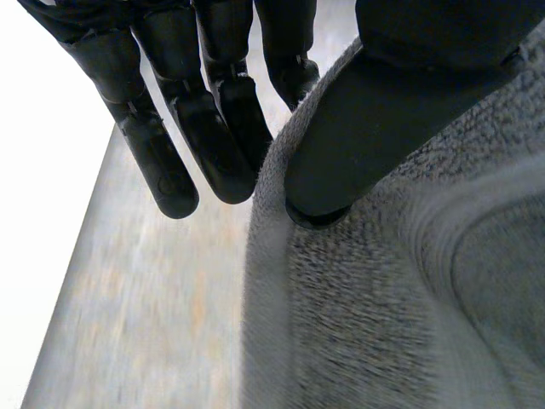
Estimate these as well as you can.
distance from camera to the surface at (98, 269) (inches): 22
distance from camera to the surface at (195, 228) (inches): 24
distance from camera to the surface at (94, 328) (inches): 20
